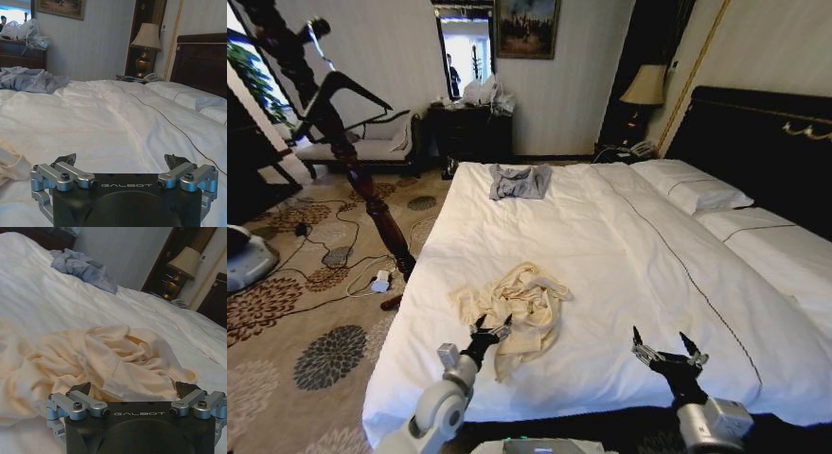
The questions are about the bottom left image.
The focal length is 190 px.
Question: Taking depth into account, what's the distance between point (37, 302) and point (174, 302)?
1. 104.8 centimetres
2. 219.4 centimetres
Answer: 2.

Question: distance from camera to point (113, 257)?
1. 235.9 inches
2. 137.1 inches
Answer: 2.

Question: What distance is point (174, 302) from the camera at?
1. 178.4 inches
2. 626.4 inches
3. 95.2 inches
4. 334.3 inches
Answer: 3.

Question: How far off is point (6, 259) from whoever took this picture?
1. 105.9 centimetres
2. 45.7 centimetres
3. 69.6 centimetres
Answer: 3.

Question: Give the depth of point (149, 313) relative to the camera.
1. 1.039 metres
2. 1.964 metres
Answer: 1.

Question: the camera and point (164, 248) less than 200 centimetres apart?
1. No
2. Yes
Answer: 1.

